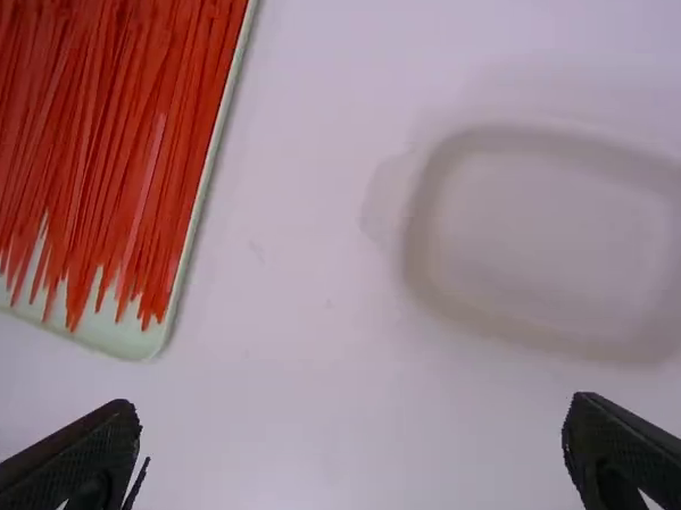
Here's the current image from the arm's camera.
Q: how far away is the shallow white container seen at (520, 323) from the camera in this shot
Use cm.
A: 30.3 centimetres.
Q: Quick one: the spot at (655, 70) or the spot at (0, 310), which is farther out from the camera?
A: The spot at (0, 310).
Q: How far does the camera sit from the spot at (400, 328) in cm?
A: 32.6 centimetres.
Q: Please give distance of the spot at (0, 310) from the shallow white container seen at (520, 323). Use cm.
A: 45.0 centimetres.
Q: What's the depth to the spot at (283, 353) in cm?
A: 34.7 centimetres.
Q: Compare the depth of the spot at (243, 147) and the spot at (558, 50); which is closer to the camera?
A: The spot at (558, 50).
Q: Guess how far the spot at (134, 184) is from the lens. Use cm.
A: 37.3 centimetres.
